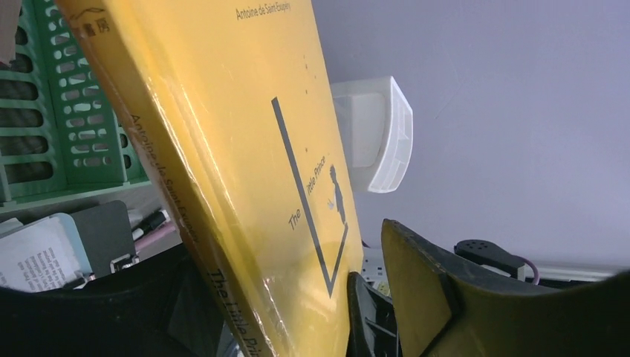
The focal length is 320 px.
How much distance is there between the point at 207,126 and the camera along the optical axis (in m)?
0.080

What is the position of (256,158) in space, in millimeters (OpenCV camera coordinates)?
(-19, -7, 104)

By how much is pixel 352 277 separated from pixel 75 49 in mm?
302

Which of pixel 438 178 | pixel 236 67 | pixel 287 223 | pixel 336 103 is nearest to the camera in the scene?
pixel 236 67

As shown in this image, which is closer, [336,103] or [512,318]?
[512,318]

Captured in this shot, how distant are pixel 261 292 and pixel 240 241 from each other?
2.0 cm

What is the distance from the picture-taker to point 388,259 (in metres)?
0.129

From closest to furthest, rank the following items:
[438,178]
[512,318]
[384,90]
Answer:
[512,318]
[384,90]
[438,178]

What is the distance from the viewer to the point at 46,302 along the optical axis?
45mm

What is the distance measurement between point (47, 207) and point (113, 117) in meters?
0.107

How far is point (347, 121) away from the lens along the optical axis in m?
0.497

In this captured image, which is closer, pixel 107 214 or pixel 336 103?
pixel 107 214

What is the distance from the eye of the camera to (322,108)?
0.625ft

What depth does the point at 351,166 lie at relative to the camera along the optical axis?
48.5cm

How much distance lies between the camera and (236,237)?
87 mm

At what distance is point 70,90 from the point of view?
0.930 ft

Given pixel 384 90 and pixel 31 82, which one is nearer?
pixel 31 82

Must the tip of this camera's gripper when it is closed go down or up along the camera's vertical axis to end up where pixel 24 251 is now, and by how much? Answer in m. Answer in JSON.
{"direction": "down", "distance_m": 0.040}

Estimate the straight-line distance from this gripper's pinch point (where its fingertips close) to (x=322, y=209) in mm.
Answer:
21

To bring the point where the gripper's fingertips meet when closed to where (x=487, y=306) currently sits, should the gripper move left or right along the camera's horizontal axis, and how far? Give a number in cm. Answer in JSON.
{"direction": "right", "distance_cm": 3.4}

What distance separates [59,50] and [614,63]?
857mm

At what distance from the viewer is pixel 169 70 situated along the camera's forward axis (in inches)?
2.69

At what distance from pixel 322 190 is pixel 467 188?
0.744 metres

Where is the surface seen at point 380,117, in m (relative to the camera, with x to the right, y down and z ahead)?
(0.095, -0.091, 0.470)

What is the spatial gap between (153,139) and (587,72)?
81.2cm

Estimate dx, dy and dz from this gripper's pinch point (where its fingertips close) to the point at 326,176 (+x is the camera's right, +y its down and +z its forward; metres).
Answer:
(0.010, -0.020, 0.034)

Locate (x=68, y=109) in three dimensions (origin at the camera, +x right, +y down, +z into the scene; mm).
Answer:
(-223, -63, 288)
